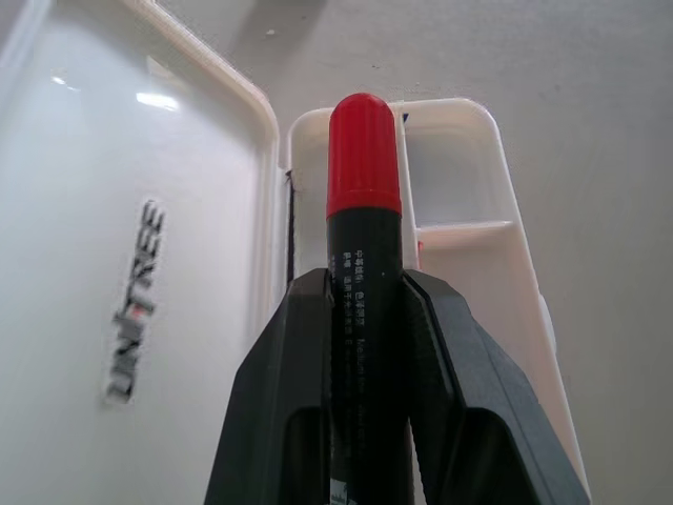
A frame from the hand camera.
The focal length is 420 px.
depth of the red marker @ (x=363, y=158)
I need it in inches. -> 3.8 inches.
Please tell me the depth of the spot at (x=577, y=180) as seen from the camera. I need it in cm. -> 17.9 centimeters.
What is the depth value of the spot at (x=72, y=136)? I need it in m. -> 0.115 meters.
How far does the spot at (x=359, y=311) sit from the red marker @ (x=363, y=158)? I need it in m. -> 0.037 meters.
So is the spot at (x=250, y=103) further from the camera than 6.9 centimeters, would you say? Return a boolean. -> True
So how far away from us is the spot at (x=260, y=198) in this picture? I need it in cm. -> 16.9 centimeters.
